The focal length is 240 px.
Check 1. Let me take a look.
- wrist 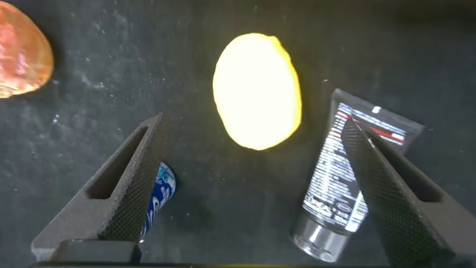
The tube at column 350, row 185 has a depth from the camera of 18.3 cm.
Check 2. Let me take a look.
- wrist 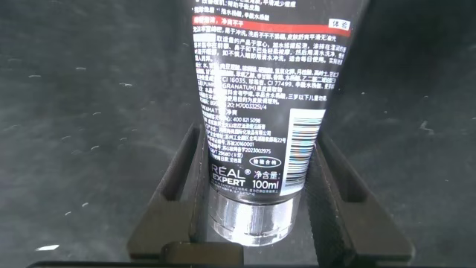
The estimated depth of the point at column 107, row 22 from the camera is 10.1 cm.
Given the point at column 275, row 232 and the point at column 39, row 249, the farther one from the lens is the point at column 39, row 249.
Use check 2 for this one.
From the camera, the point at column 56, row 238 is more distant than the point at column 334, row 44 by 10.4 cm.
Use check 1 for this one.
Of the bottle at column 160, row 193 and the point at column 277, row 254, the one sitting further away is the point at column 277, row 254.
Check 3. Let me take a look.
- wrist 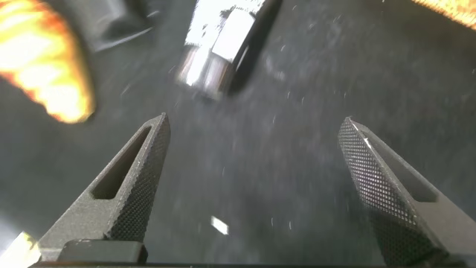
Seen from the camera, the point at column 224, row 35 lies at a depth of 19.3 cm.
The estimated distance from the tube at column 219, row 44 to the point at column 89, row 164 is 22.0 cm.
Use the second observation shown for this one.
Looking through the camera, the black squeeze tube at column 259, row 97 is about 8.8 cm away.
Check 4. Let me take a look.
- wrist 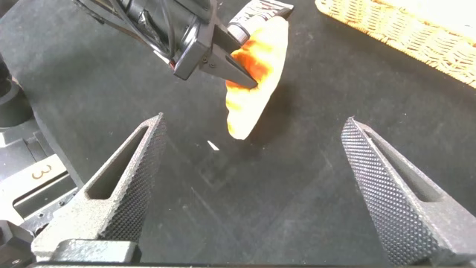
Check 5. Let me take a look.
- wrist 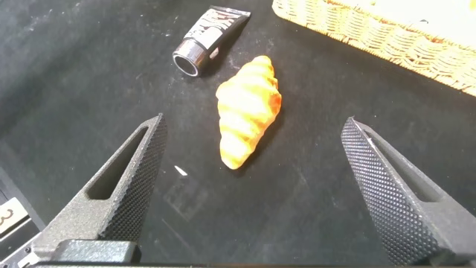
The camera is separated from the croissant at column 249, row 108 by 28.7 cm.
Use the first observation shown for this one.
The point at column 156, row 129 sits 11.1 cm from the camera.
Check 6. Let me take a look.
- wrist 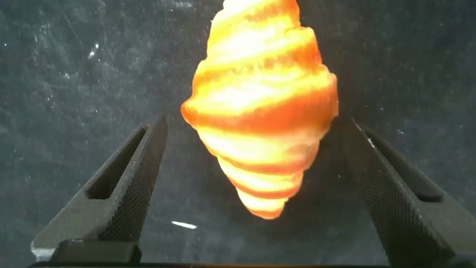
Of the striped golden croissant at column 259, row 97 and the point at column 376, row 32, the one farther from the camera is the point at column 376, row 32.
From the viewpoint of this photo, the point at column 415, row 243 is 7.5 cm away.
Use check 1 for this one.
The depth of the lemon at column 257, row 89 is 15.0 cm.
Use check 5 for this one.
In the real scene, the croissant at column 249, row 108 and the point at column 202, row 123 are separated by 8.8 cm, point to point.
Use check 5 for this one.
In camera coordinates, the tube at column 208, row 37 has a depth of 34.3 cm.
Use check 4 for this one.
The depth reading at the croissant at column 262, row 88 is 27.8 cm.
